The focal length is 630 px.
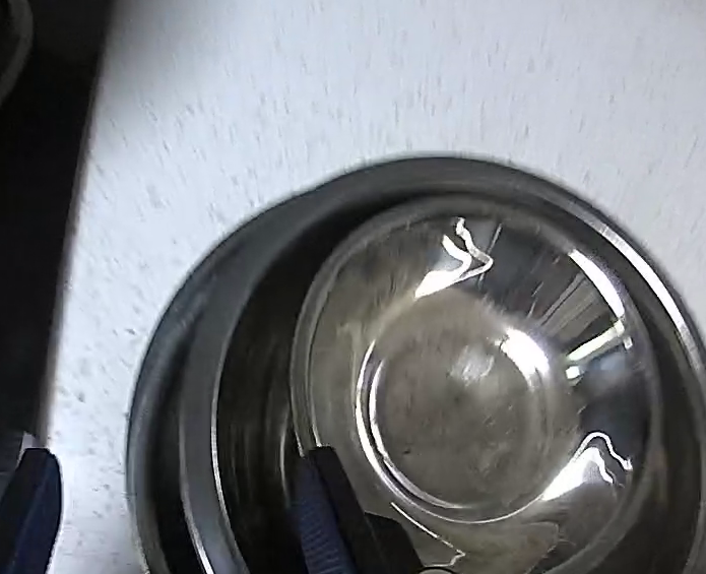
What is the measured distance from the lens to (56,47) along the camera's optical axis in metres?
0.24

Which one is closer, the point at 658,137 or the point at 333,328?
the point at 333,328

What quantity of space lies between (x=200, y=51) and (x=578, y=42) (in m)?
0.23

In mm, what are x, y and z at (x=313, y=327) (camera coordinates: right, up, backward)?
(-10, -10, -151)

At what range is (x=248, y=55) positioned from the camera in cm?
26.9

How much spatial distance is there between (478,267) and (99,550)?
0.14 m

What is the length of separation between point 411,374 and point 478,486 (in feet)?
0.12

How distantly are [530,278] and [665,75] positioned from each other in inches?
10.74

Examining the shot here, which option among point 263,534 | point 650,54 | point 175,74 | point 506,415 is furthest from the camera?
point 650,54

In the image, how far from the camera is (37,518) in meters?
0.09

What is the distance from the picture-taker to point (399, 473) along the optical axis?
160mm

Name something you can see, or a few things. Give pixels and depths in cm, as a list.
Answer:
- steel bowl (478,400): 17.4 cm

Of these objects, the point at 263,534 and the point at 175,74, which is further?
the point at 175,74

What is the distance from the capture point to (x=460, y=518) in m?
0.16

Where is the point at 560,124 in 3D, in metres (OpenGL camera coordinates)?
(0.110, 0.080, -0.299)

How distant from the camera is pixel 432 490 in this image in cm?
16.1

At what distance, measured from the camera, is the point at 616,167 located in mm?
297

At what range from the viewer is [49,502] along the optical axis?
0.10m
